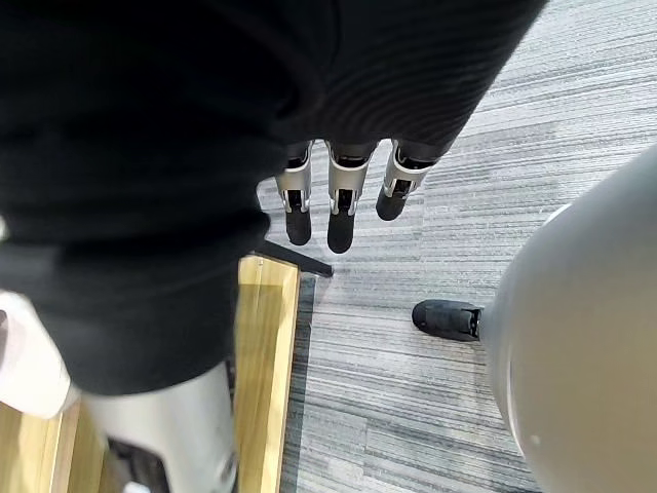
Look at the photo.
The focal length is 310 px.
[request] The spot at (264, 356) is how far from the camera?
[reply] 0.575 m
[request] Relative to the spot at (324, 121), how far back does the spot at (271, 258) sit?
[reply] 0.433 m
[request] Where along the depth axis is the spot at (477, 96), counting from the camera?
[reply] 0.068 m
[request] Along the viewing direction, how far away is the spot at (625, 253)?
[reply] 0.115 m
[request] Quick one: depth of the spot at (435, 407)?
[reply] 0.524 m
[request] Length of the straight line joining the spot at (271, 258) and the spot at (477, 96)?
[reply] 0.446 m
